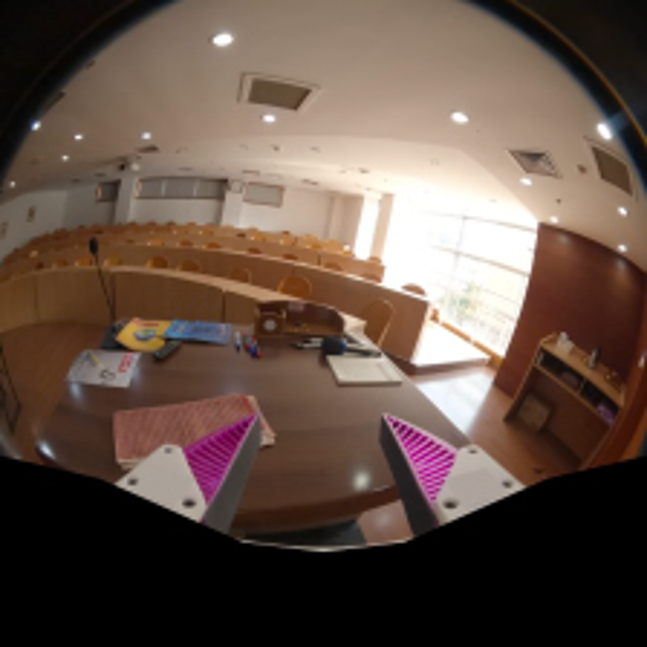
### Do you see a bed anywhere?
no

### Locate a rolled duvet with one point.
can't see any rolled duvet

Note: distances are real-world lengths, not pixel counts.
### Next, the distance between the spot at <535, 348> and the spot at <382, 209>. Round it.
490 centimetres

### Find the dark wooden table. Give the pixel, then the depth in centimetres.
<313, 434>, 59 centimetres

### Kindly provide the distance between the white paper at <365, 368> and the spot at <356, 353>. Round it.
12 centimetres

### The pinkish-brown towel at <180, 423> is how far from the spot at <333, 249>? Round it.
548 centimetres

